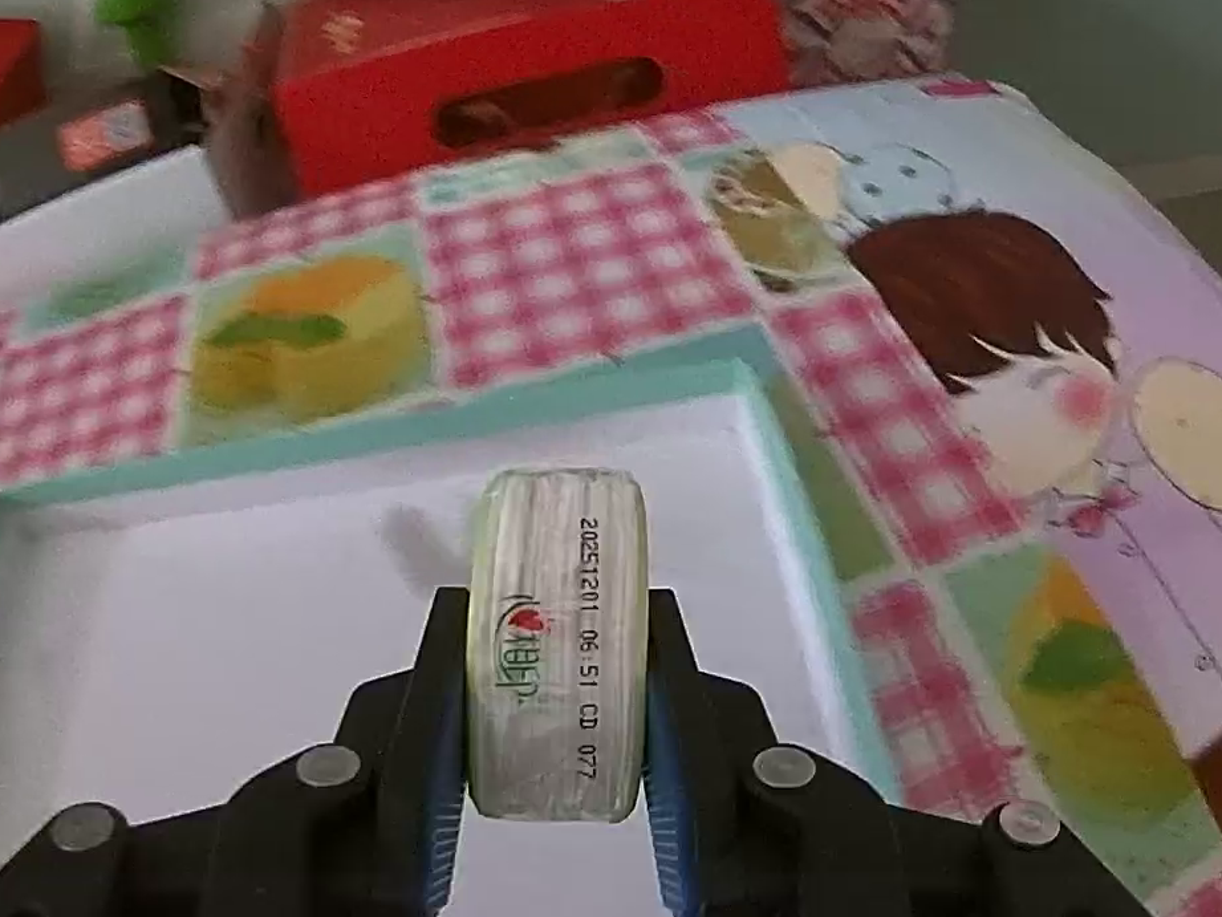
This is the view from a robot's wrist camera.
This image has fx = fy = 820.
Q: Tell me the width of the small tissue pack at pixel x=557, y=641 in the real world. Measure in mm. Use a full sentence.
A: The span of the small tissue pack at pixel x=557, y=641 from edge to edge is 23 millimeters.
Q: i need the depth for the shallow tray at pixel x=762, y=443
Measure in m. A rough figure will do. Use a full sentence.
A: Along the camera's viewing axis, the shallow tray at pixel x=762, y=443 is 0.24 meters out.
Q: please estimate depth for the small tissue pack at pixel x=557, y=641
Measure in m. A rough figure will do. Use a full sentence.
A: Measured from the camera, the small tissue pack at pixel x=557, y=641 is 0.10 meters away.
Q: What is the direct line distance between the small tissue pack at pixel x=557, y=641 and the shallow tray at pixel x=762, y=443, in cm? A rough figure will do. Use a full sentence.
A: The segment joining the small tissue pack at pixel x=557, y=641 and the shallow tray at pixel x=762, y=443 has a length of 16 centimeters.
